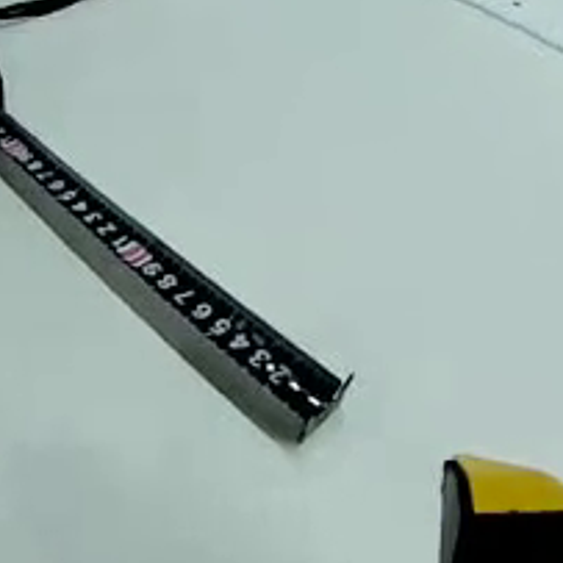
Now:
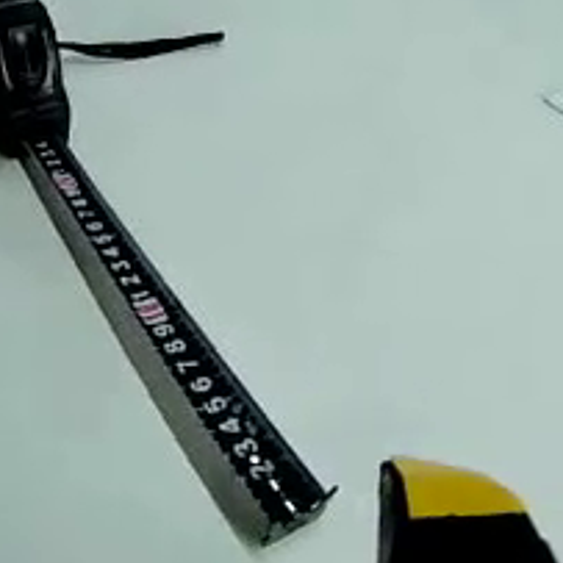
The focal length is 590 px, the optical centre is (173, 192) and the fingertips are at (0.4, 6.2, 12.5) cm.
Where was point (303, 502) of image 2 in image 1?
[325, 394]
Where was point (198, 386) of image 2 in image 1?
[200, 313]
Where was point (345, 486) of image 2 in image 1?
[352, 374]
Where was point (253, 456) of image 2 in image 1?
[268, 364]
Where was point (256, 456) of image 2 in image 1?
[271, 363]
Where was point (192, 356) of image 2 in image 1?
[186, 287]
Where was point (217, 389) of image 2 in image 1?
[218, 312]
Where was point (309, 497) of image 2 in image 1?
[328, 389]
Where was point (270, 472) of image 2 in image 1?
[288, 375]
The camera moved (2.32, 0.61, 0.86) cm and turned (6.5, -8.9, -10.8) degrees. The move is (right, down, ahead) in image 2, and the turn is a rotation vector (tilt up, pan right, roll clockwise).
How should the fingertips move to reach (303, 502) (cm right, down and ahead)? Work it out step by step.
In image 1: (325, 394)
Lens distortion: too large to triangulate
Depth: about 16.5 cm
Right of the camera: about 4.1 cm
Down from the camera: about 9.8 cm
From the fingertips = (right, down, depth) - fingertips = (4.1, 9.8, 16.5) - (0.4, 6.2, 12.5) = (3.7, 3.6, 4.0) cm
Between the fingers? no
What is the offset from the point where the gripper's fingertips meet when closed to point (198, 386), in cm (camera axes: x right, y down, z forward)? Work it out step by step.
In image 1: (200, 313)
Lens distortion: small
With the camera's turn undone = (200, 313) rotated by (-6.5, 8.9, 10.8) degrees = (264, 399)
Shift in x = 264 - 198 = 66 px
Pixels from centre = 264 - 173 = 91 px
Depth = (focal length * move right - pixels from centre * move ahead) / shift = (590 * 2.32 - 91 * 0.86) / 66 = (1368.8 - 78.26) / 66 = 1290.54 / 66 = 19.6 cm
Right of the camera: about 0.8 cm
Down from the camera: about 6.7 cm
From the fingertips = (right, down, depth) - fingertips = (0.8, 6.7, 19.6) - (0.4, 6.2, 12.5) = (0.4, 0.5, 7.1) cm
Between the fingers? no
